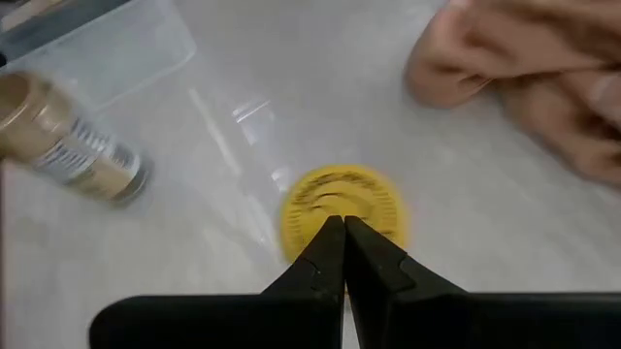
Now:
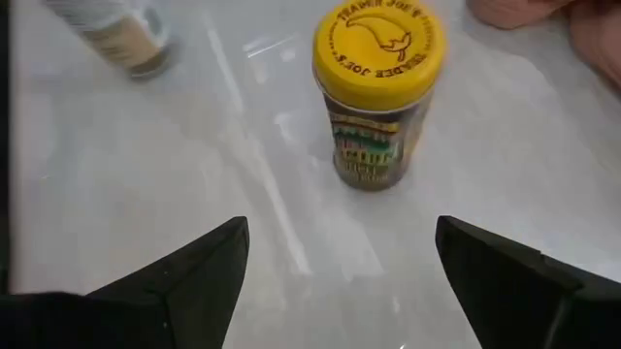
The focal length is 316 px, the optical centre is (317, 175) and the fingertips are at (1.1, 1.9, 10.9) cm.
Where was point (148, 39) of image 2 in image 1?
[121, 173]
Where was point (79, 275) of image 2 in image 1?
out of view
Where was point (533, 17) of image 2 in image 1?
[466, 96]
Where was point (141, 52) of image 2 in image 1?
[116, 185]
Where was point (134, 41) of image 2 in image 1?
[108, 178]
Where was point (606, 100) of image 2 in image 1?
[548, 163]
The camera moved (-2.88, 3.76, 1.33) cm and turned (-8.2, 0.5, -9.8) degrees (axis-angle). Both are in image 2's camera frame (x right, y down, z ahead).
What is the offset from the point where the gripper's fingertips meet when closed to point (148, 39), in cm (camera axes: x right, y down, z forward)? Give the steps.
Same point in image 1: (121, 173)
Lens distortion: small
With the camera's turn undone = (121, 173) rotated by (8.2, -0.5, 9.8) degrees = (121, 93)
Parallax in y = 93 - 39 = 54 px
Pixels from centre = 93 - 175 = -82 px
Depth = (focal length * move down - pixels from centre * move ahead) / parallax = (316 * 3.76 - (-82) * 1.33) / 54 = (1188.16 - (-109.06)) / 54 = 1297.22 / 54 = 24.0 cm
Right of the camera: about -12.9 cm
Down from the camera: about -10.5 cm
From the fingertips = (right, down, depth) - fingertips = (-12.9, -10.5, 24.0) - (1.1, 1.9, 10.9) = (-14.0, -12.4, 13.1) cm
Between the fingers? no
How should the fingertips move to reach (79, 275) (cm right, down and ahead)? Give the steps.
Same point in image 1: out of view, so can't triangulate
Depth by eye: about 21.5 cm
Right of the camera: about -16.5 cm
Down from the camera: about 6.9 cm
From the fingertips = (right, down, depth) - fingertips = (-16.5, 6.9, 21.5) - (1.1, 1.9, 10.9) = (-17.6, 5.0, 10.6) cm
Between the fingers? no
